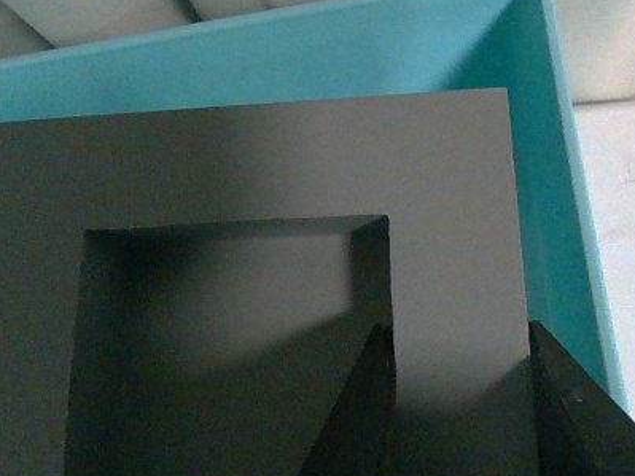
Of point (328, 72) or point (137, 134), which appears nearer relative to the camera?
point (137, 134)

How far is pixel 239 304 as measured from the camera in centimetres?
11.0

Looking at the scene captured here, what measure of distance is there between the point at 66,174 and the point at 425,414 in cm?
6.5

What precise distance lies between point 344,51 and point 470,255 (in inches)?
6.84

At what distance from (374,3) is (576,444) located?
0.608 ft

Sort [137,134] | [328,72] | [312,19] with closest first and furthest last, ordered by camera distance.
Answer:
[137,134] → [312,19] → [328,72]

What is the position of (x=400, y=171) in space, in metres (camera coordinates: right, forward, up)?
(0.013, 0.094, 0.010)

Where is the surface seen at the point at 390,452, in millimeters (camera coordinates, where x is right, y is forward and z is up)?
(9, 82, -27)

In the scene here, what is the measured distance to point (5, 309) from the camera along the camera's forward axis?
0.099 meters

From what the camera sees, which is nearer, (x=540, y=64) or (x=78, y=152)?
(x=78, y=152)

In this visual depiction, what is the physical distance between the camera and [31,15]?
24.9cm

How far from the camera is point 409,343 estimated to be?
8.9cm

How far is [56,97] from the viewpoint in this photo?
28.6cm

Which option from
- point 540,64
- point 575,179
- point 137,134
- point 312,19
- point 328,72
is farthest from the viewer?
point 328,72

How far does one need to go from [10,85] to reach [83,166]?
0.691 ft

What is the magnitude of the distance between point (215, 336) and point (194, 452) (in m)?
0.019

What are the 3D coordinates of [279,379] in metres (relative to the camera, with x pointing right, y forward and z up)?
(-0.006, 0.107, -0.023)

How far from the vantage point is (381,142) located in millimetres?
96

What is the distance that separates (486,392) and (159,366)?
55 millimetres

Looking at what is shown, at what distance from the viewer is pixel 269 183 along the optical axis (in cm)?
9.7

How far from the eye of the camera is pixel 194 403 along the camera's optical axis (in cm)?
10.8

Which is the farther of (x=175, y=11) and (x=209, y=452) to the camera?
(x=175, y=11)

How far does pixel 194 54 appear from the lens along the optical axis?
0.255 m
